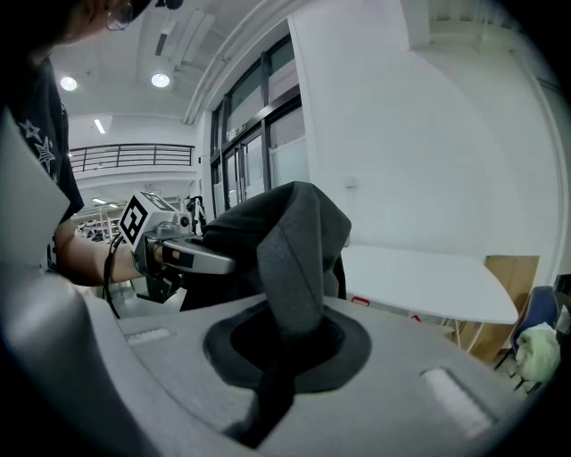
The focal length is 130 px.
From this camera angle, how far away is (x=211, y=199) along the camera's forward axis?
3.478 metres

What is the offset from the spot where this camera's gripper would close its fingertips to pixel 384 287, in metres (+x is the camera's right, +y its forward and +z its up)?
(0.382, 0.317, -0.182)

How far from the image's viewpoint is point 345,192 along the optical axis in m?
1.010

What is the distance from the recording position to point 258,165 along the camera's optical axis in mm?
2131

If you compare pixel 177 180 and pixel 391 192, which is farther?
pixel 177 180

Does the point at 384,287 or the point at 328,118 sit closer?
the point at 384,287

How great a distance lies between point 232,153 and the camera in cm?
261.3

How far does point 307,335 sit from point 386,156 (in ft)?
3.699

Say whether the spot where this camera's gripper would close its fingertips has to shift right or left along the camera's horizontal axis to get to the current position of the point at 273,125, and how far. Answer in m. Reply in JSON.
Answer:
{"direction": "left", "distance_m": 0.203}

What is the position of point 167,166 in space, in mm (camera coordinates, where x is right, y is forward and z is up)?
(-3765, 3219, 1892)

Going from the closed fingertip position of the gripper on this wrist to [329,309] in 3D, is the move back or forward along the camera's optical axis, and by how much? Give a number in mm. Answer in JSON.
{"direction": "back", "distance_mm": 30}

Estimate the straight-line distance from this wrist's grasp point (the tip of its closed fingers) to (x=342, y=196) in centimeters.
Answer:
107.6

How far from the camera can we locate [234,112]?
8.548 feet

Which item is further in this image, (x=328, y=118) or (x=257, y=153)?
(x=257, y=153)

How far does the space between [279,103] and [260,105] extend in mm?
706

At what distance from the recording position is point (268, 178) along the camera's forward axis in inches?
75.69

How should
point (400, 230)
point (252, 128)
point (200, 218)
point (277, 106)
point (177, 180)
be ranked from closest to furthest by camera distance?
point (400, 230), point (277, 106), point (252, 128), point (200, 218), point (177, 180)

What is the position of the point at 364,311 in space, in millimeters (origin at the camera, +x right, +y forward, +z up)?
(51, 73, -56)

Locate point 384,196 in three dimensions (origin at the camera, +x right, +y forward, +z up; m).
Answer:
(0.695, 0.823, 0.210)

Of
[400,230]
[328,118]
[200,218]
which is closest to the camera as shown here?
[400,230]

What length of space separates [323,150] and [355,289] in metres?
1.089

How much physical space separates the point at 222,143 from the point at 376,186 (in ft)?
11.256

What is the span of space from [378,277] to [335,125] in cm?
116.2

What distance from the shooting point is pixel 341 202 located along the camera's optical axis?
1.047 metres

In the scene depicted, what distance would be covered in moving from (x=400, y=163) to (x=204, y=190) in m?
4.068

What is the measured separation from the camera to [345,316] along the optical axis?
7.3cm

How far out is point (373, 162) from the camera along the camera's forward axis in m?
0.832
